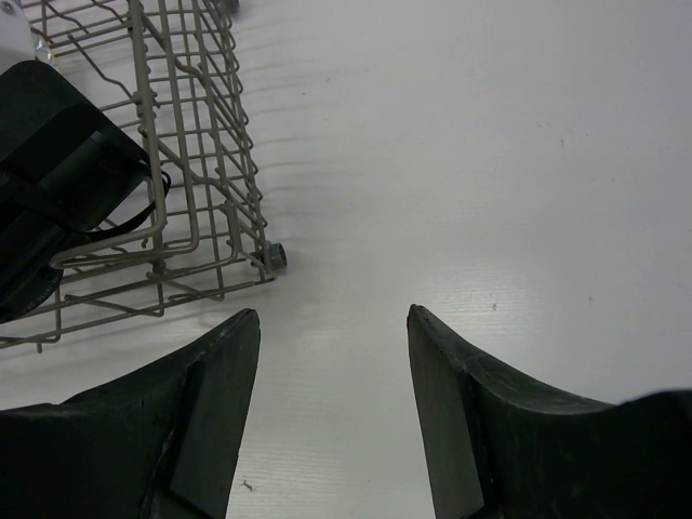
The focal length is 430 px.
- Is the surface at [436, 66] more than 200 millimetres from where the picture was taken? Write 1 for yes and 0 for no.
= 1
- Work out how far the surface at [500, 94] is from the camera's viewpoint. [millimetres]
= 460
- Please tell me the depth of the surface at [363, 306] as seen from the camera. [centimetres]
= 42.8
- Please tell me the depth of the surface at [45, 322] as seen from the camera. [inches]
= 17.6
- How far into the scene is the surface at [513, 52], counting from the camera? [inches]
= 18.5
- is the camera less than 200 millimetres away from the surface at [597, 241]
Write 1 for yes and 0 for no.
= 0
